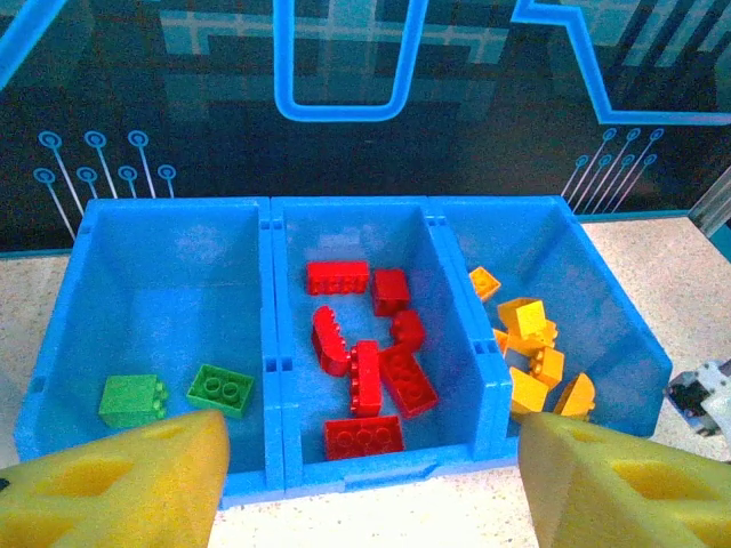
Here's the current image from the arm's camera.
right or left: which way should the green brick at (219, 388) be moved, in this photo, to come into line with the gripper?
right
Estimate from the photo: is the studs-up brick at (351, 438) more than 10 centimeters from the gripper's fingertips in a straight line?
Yep.
